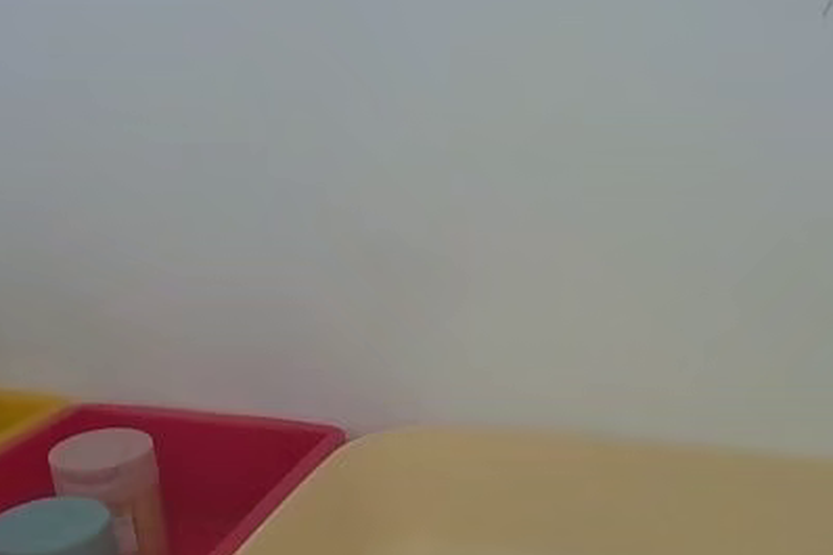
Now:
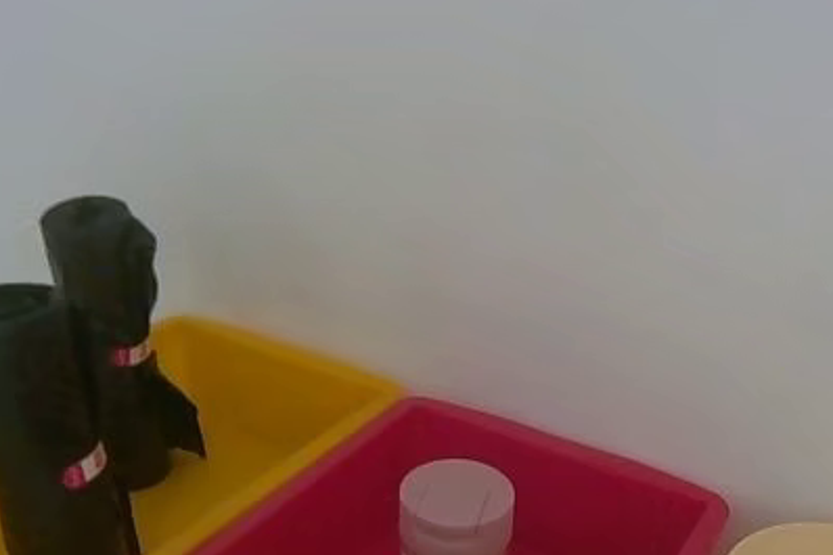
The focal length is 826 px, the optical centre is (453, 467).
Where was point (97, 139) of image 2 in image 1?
out of view
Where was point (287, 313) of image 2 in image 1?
out of view
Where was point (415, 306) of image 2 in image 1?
[67, 326]
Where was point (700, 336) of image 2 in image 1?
[290, 301]
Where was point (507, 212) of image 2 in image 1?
[122, 229]
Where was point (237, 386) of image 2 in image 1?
out of view
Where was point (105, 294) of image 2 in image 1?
out of view
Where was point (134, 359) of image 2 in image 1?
out of view
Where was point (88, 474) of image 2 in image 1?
out of view
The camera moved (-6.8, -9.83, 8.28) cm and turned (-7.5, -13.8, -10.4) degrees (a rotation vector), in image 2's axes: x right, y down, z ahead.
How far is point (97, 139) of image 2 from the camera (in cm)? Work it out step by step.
Match in image 1: out of view, so can't triangulate
Depth ≈ 51.4 cm
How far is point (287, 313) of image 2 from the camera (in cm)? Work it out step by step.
Match in image 1: out of view, so can't triangulate
Depth ≈ 49.6 cm
